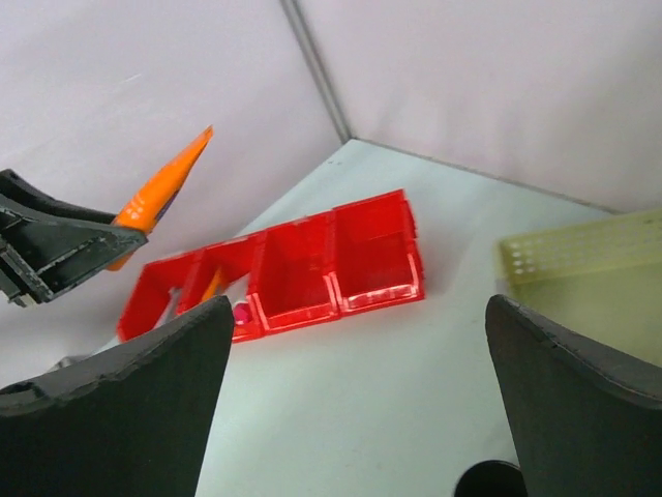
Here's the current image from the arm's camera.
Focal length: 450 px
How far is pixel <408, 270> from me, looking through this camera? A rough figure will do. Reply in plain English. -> From where the picture was taken, pixel <408, 270> is about 0.67 m away.
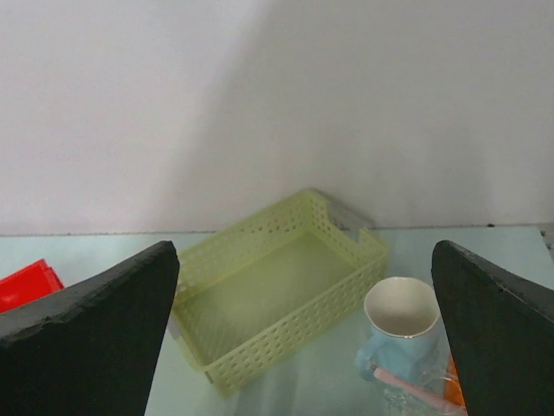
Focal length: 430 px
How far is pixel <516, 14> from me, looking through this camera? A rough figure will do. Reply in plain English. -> From where the picture was taken, pixel <516, 14> is about 0.51 m away.
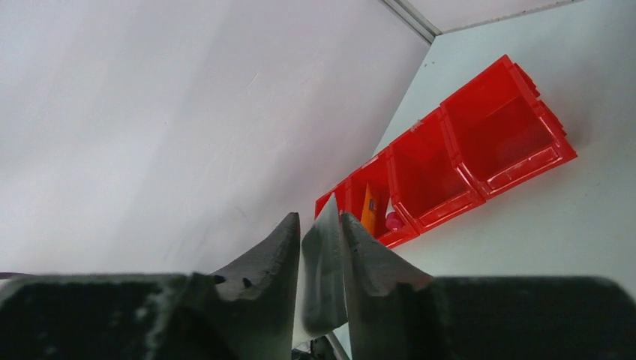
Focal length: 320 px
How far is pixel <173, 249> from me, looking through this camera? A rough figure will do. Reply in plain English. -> From where the picture was taken, pixel <173, 249> is about 0.74 m away.
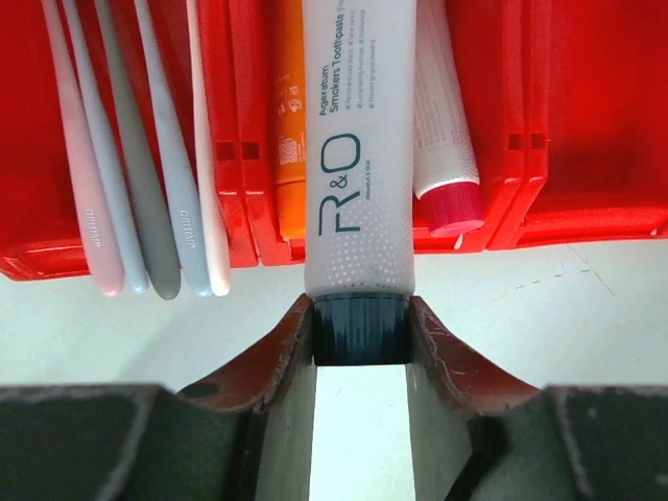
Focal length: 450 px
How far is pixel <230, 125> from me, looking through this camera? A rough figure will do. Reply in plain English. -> From where the picture was taken, pixel <230, 125> is about 0.18 m away.
